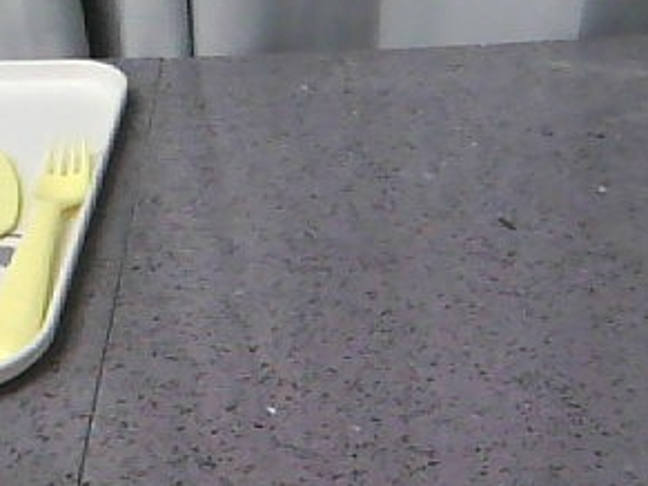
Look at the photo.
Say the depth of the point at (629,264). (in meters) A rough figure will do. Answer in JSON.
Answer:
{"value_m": 0.46}
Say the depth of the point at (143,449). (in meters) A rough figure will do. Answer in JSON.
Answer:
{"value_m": 0.38}
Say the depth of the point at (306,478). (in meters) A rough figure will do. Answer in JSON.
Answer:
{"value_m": 0.37}
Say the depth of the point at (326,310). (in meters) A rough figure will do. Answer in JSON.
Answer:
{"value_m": 0.44}
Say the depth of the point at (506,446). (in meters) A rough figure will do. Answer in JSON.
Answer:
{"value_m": 0.38}
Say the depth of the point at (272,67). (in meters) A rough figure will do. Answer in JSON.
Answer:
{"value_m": 0.63}
